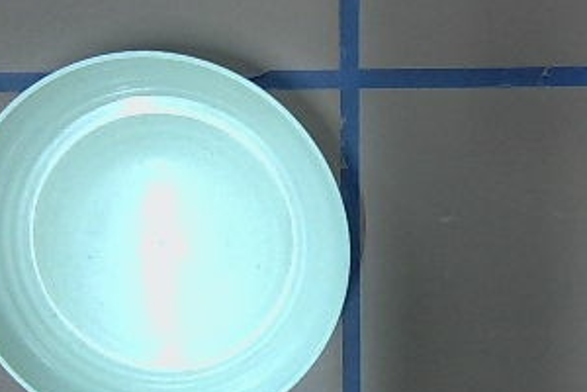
- Looking at the plate at (151, 240), how wide is it? No need to be exact. Tell me briefly.
- The estimated width of the plate at (151, 240) is 20 centimeters.
